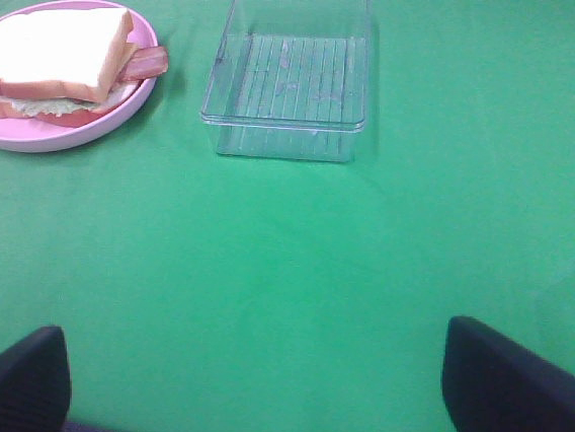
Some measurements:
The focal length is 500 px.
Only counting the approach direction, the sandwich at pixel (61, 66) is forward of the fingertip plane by 355mm.
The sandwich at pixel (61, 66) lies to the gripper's left.
